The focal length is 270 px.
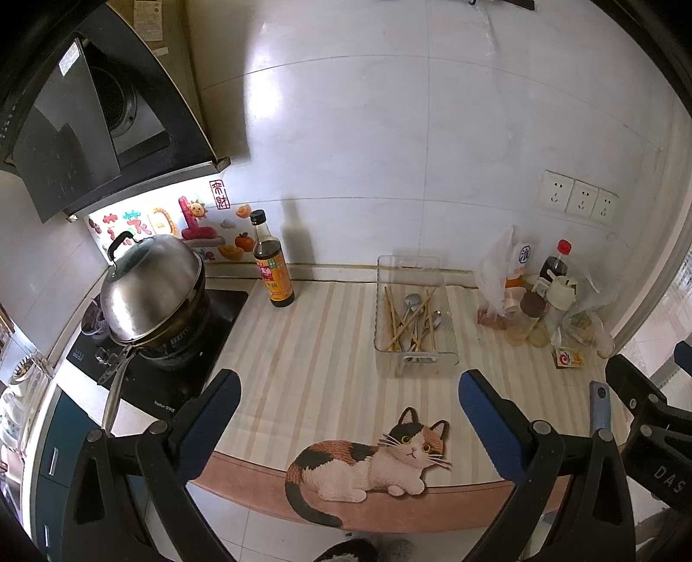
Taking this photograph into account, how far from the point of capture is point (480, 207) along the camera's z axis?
19.50 inches

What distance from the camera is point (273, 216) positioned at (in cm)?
59.5

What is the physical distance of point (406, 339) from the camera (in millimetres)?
552

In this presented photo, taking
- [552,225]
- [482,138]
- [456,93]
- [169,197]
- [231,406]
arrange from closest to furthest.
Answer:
[231,406] < [456,93] < [482,138] < [552,225] < [169,197]

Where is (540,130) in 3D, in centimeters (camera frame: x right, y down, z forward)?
(37.6, -31.9, 33.7)

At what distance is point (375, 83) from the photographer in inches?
13.99

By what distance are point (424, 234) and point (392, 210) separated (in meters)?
0.10

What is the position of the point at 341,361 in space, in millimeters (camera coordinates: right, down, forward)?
(-10, 137, 530)

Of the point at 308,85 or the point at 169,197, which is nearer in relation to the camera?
the point at 308,85

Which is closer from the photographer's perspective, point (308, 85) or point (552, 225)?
point (308, 85)

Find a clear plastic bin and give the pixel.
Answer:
[414,324]

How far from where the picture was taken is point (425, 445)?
0.39 meters

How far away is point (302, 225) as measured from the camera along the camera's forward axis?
1.983 feet

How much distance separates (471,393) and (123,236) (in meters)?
0.74

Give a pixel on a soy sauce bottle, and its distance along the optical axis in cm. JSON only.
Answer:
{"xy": [271, 268], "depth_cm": 55.7}

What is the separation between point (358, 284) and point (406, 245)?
16.0 cm

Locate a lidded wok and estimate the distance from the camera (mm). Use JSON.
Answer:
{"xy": [152, 292], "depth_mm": 430}

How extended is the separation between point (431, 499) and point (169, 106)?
31.18 inches

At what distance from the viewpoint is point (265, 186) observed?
536 millimetres

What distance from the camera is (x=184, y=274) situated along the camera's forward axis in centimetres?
49.1
